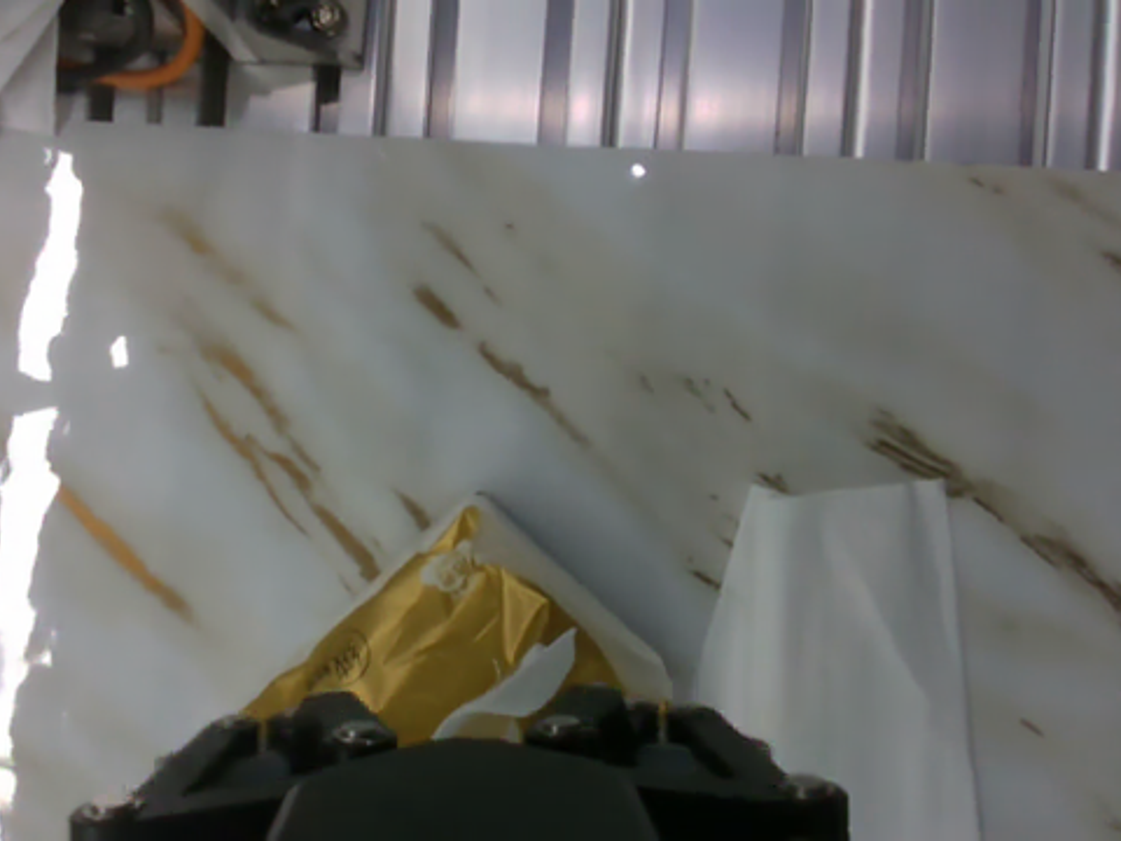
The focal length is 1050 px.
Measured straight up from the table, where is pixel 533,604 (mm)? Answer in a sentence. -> Its height is 52 millimeters.
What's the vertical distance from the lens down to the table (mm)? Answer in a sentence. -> It's 361 millimeters up.
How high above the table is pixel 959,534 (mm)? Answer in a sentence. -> Its height is 0 millimeters.
